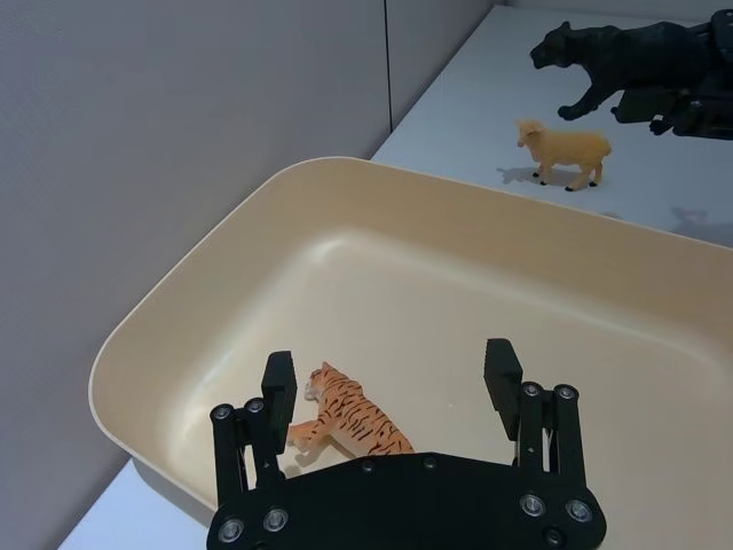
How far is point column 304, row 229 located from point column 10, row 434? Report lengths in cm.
About 22.9 centimeters, straight-line.

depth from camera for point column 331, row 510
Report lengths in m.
Roughly 0.111 meters from the viewpoint.

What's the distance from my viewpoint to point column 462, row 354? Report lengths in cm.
About 31.5 centimeters from the camera.

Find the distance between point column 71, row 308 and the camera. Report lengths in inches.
Somewhere near 8.7 inches.

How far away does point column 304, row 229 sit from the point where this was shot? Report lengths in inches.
The camera is 14.8 inches from point column 304, row 229.

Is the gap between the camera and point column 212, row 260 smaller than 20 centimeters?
No.

